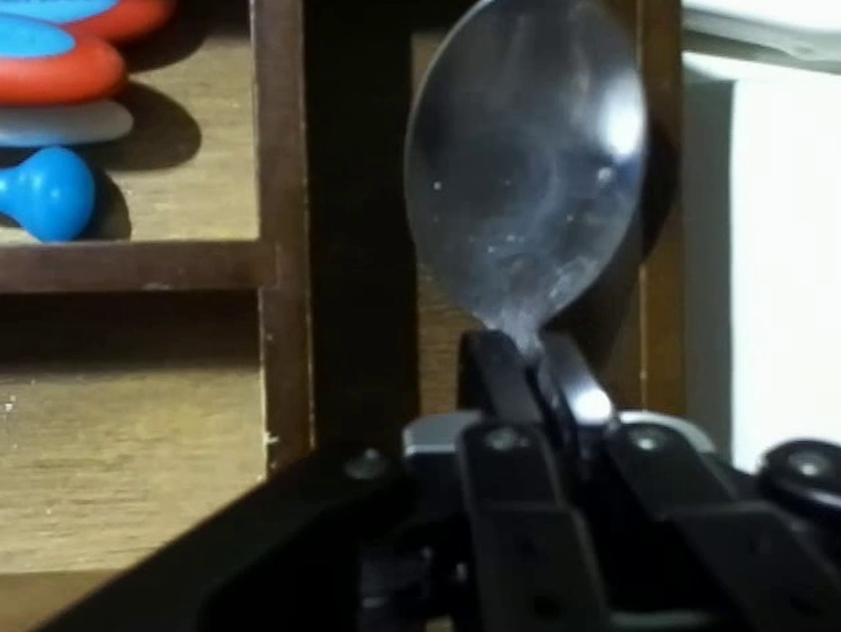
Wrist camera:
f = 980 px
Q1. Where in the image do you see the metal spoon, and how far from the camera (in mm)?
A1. (528, 145), 171 mm

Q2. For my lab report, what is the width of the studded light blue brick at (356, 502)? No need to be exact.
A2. I can't spot any studded light blue brick.

